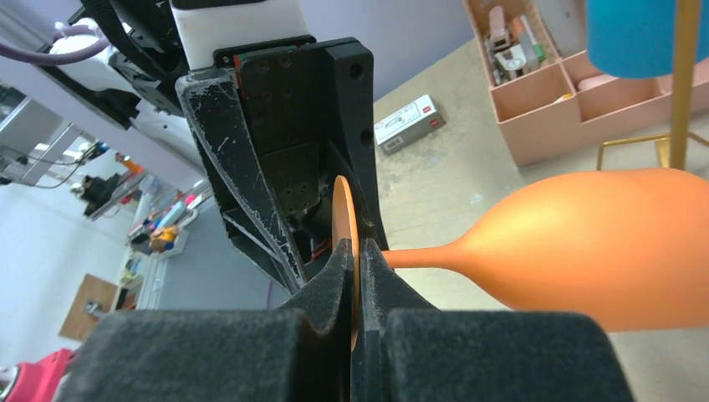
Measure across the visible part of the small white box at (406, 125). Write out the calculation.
Actual size ≈ 5.8 cm
Opposite edges: (398, 111), (415, 140)
Apparent size = √((415 - 398)² + (140 - 111)²) = 34 px
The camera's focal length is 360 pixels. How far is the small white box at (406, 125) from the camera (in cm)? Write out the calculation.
Depth = focal length · actual size / apparent size = 360 · 5.8 / 34 = 61.4 cm
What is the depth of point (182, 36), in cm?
15.1
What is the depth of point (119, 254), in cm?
269.9
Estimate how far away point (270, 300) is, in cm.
59.7
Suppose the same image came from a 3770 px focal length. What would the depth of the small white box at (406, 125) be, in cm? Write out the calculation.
Depth = focal length · actual size / apparent size = 3770 · 5.8 / 34 = 643.1 cm
